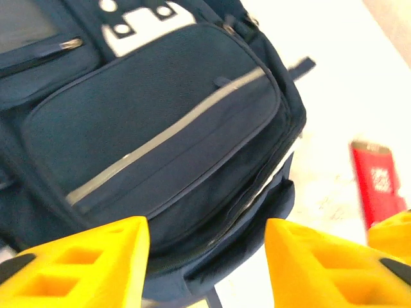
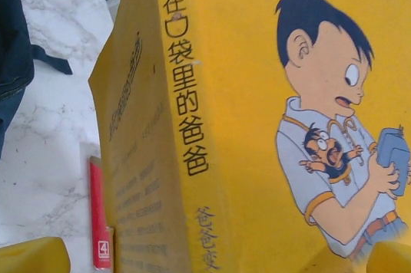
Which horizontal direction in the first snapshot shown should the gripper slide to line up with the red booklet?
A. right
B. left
A
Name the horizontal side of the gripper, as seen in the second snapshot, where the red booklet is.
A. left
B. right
A
